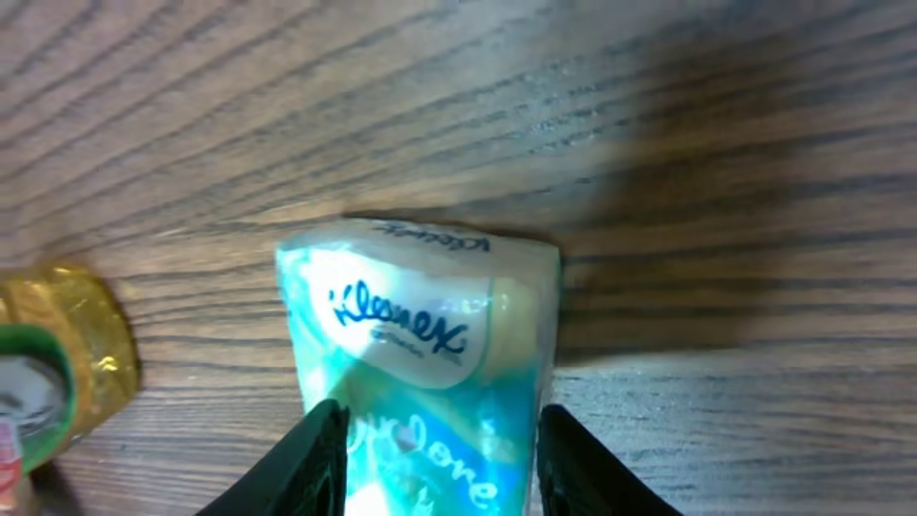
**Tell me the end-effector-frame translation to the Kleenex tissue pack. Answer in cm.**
Travel 0.5 cm left, 3.0 cm up and 0.2 cm back.

